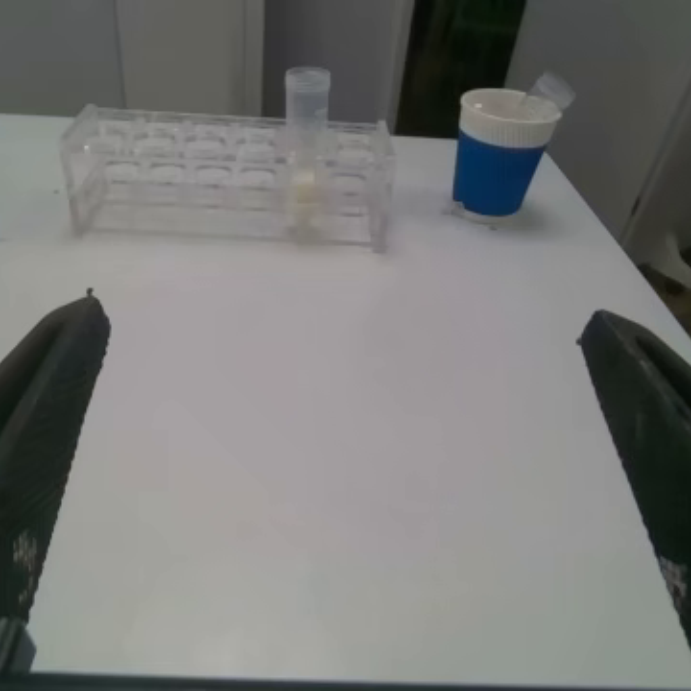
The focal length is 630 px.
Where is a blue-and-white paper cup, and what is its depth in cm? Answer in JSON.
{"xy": [509, 123], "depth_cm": 46.2}
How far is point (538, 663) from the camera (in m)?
0.249
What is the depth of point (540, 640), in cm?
25.6
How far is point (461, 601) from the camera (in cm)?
26.7
